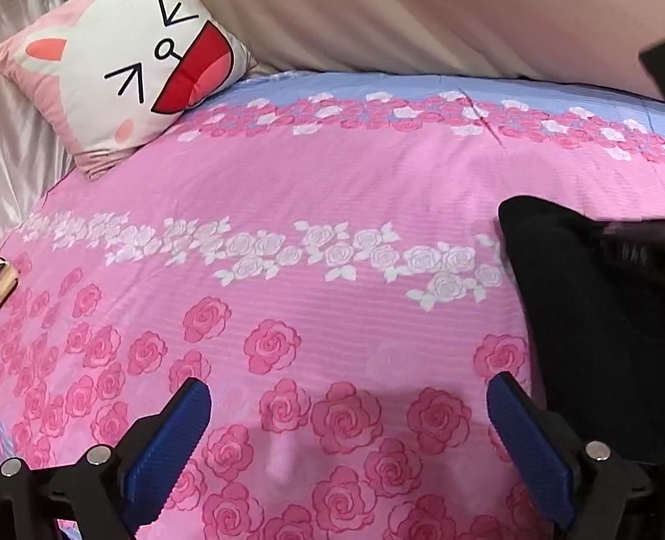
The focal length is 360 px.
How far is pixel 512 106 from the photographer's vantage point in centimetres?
40.9

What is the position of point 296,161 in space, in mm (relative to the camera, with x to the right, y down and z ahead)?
(-39, -114, 370)

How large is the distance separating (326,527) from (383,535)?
1.05 inches

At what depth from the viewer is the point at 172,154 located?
1.492 ft

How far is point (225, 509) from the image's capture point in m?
0.15

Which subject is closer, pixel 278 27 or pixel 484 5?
pixel 484 5

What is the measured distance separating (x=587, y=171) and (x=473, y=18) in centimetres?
27.0

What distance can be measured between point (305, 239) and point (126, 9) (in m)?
0.50

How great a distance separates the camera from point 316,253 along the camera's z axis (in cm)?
26.8

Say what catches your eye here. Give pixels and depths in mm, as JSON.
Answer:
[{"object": "pink rose bedsheet", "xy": [325, 198], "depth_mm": 314}, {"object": "cartoon-face pillow", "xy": [137, 68], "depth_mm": 433}, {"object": "black pants", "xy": [613, 351], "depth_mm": 142}]

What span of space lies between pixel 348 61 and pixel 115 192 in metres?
0.41

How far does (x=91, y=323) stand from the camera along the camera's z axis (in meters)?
0.25

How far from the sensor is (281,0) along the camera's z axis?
1.477 feet

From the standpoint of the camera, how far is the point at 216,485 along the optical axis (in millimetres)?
157

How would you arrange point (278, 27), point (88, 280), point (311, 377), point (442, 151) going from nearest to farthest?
point (311, 377)
point (88, 280)
point (442, 151)
point (278, 27)

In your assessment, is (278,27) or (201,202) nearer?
(201,202)

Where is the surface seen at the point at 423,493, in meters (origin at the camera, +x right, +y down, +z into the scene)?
(0.041, 0.104, 0.142)

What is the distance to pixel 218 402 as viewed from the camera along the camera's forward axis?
0.19 m
